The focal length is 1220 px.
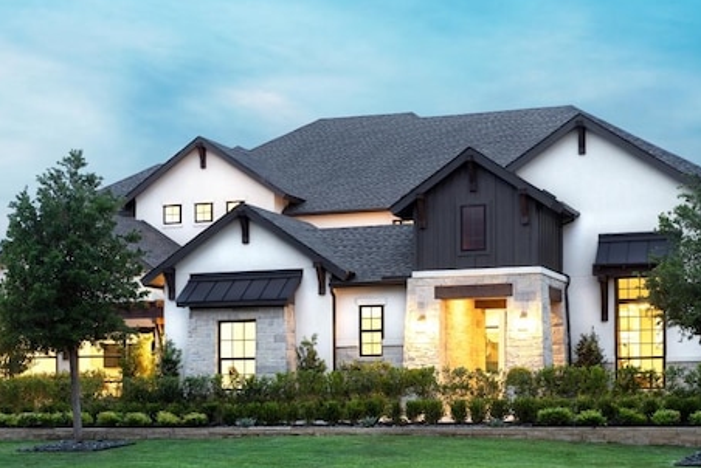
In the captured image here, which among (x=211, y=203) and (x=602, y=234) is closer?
(x=602, y=234)

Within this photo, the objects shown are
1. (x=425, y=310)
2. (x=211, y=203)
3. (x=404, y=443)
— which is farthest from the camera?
(x=211, y=203)

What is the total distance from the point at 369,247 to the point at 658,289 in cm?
1349

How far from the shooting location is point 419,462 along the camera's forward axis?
22055mm

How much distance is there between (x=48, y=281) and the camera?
1052 inches

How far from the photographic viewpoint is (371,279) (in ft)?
110

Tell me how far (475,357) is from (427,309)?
2.80 m

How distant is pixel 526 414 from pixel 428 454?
4.46m

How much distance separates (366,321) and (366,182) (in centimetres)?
862

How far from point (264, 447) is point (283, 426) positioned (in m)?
3.30

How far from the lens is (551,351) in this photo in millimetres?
31542

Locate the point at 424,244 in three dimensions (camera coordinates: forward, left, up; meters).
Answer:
(32.79, -1.99, -0.27)

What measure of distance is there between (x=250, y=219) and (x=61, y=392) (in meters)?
7.13

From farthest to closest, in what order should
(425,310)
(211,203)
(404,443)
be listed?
(211,203)
(425,310)
(404,443)

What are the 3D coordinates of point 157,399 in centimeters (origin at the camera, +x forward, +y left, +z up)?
(3136, 500, -428)

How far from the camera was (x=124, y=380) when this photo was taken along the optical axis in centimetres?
3207

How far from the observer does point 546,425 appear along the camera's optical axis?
26786 mm

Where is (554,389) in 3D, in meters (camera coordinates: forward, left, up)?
(27.95, -4.70, -3.59)

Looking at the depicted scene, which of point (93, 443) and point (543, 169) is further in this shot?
point (543, 169)

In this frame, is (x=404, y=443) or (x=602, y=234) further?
(x=602, y=234)

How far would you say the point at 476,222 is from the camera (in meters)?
32.4

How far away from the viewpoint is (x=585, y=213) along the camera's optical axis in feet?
110

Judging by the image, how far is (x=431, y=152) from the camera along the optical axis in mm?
41916
